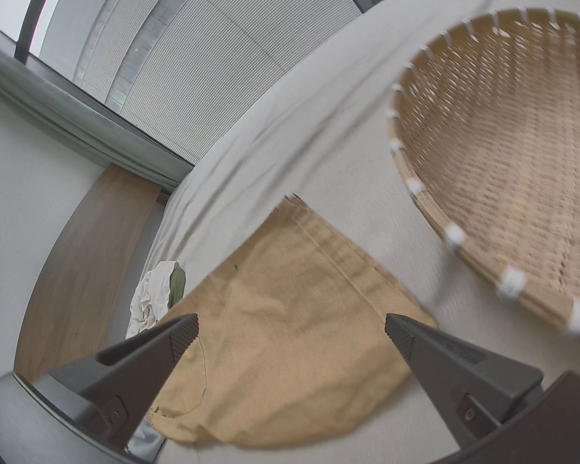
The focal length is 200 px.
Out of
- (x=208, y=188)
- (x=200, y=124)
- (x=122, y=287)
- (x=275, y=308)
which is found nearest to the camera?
(x=275, y=308)

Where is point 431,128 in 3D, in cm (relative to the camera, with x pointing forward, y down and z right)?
(13.4, -8.4, 11.9)

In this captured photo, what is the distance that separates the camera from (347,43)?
44.8 centimetres

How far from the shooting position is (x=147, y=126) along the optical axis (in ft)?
3.18

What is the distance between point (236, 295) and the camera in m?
0.28

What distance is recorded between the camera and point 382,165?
20.4cm

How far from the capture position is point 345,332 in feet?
0.52

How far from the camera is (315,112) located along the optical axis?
36.1cm

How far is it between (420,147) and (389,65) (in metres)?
0.27

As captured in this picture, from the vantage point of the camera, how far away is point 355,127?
0.26 meters

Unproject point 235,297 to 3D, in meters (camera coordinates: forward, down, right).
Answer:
(0.282, 0.094, -0.078)

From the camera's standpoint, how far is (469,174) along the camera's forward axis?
0.402 ft

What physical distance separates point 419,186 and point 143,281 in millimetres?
661

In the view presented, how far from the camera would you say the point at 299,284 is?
0.22 meters

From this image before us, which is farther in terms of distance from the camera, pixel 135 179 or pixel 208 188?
pixel 135 179

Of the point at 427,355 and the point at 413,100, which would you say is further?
the point at 413,100

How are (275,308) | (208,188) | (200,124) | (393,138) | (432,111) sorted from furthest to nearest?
1. (200,124)
2. (208,188)
3. (275,308)
4. (432,111)
5. (393,138)

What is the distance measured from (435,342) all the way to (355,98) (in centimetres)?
35.7

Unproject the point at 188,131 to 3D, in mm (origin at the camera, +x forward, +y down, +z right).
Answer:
(1023, -577, -596)

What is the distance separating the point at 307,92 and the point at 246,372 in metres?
0.57

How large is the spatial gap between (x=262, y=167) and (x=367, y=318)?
35.2 centimetres

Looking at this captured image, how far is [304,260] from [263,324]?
89mm
